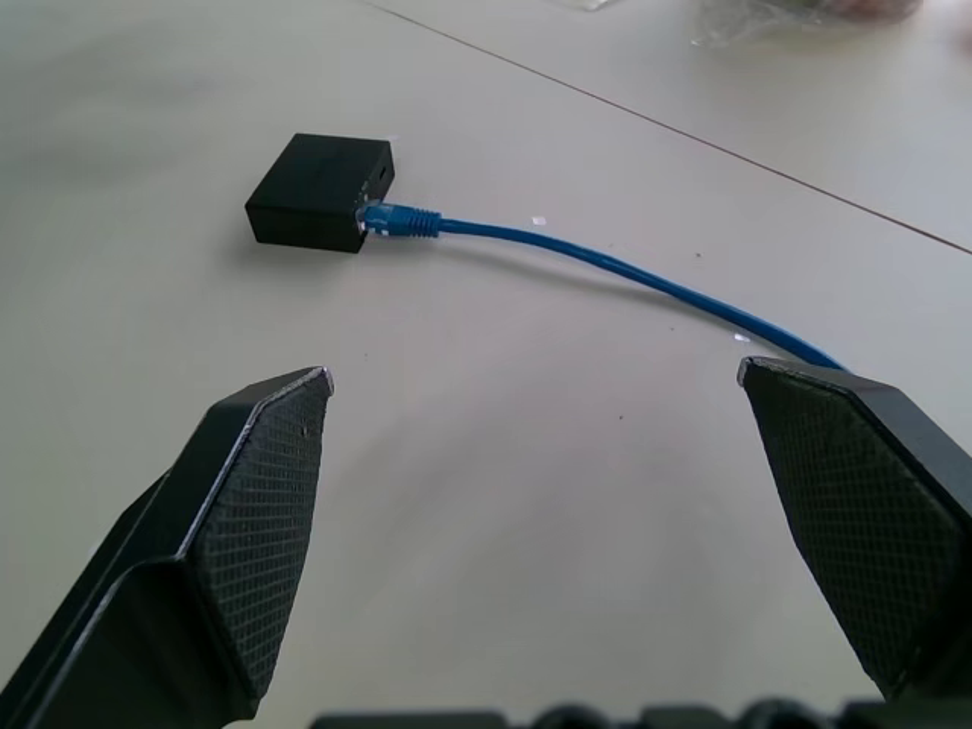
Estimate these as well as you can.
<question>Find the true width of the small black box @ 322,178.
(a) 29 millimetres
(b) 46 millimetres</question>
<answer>(b) 46 millimetres</answer>
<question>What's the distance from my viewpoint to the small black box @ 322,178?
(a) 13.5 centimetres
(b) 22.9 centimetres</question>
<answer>(b) 22.9 centimetres</answer>
